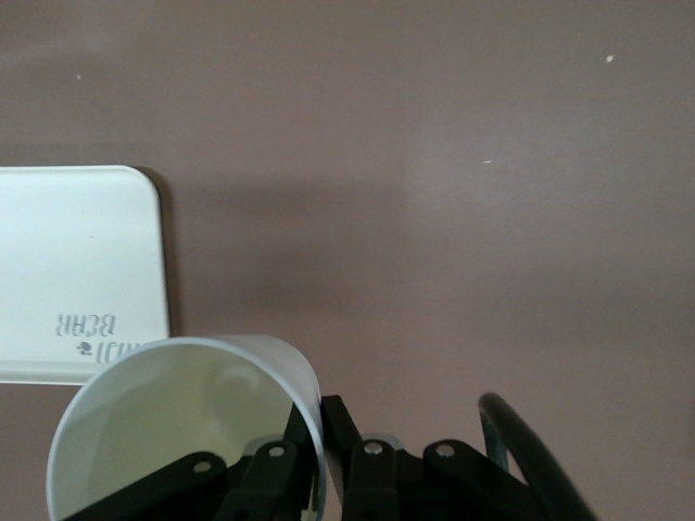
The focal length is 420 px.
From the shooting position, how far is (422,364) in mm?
406

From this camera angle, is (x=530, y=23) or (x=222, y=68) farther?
(x=222, y=68)

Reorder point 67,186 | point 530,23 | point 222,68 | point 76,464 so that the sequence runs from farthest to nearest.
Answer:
point 67,186
point 222,68
point 530,23
point 76,464

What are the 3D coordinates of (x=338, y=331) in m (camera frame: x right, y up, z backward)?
(-0.012, -0.067, -0.407)

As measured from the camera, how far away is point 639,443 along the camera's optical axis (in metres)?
0.401

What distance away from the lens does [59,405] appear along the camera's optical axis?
44.7 cm

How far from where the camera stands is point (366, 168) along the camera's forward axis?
0.380m

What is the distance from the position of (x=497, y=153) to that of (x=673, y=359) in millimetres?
252

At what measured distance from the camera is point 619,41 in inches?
13.59

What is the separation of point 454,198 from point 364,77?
0.133m

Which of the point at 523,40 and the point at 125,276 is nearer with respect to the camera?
the point at 523,40

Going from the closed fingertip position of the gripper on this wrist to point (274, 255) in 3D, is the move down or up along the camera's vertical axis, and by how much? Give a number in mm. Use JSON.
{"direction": "up", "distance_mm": 66}

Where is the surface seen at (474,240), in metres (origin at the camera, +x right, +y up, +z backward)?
(0.113, 0.020, -0.382)

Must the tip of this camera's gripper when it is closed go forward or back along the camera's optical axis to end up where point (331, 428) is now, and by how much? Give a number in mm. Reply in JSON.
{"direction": "back", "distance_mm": 31}

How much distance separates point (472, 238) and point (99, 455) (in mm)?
322

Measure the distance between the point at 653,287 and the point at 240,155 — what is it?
394 millimetres

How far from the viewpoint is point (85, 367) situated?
17.01 inches

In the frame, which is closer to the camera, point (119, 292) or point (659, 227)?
point (659, 227)

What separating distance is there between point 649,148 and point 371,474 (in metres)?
0.388

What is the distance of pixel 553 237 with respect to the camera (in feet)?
1.234

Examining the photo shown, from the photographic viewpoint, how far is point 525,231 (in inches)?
14.86

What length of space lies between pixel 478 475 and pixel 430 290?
295 mm

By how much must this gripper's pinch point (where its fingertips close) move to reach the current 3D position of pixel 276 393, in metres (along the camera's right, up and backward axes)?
(-0.025, -0.004, -0.039)

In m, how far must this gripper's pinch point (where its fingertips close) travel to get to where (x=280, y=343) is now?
0.056

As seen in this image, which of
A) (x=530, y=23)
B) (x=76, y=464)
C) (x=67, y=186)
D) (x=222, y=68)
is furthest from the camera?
(x=67, y=186)

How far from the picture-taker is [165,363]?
0.175 meters

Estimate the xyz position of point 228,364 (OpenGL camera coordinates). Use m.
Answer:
(-0.061, -0.051, -0.209)
